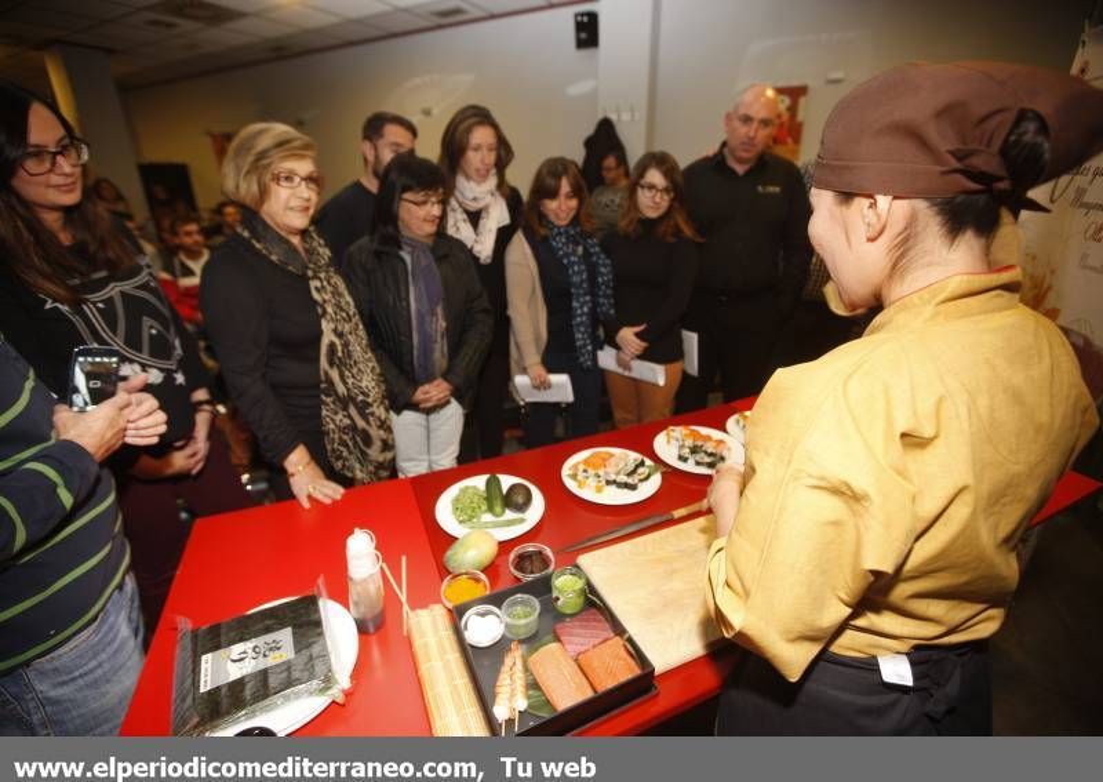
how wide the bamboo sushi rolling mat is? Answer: 2.8 inches.
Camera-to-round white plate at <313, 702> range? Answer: 35.2 inches.
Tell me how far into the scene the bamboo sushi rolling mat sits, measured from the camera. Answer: 37.1 inches.
